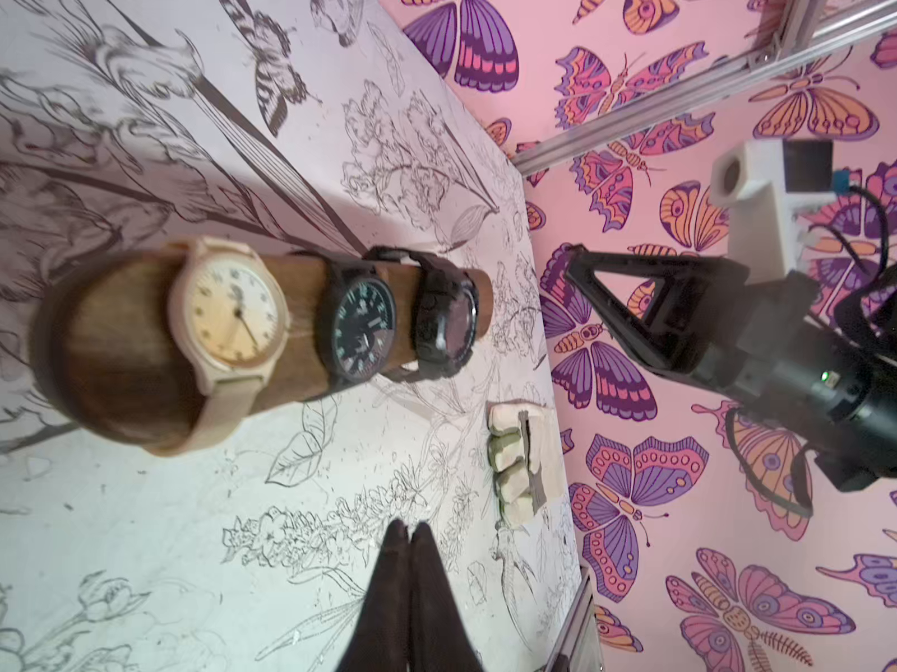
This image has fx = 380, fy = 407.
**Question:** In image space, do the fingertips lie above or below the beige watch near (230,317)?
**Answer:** Below

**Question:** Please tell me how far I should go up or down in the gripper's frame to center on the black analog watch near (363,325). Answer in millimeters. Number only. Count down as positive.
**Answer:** -22

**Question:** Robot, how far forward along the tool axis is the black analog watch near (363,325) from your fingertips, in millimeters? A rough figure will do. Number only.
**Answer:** 72

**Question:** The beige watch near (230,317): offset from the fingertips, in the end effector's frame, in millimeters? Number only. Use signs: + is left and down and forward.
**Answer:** +49, -45, +30

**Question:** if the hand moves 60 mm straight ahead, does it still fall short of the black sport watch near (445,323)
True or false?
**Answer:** True

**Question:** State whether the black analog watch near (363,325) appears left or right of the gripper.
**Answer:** left

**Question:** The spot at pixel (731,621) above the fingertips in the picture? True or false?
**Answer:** False

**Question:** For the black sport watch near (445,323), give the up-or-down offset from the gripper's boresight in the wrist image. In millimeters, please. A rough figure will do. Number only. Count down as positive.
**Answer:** -7

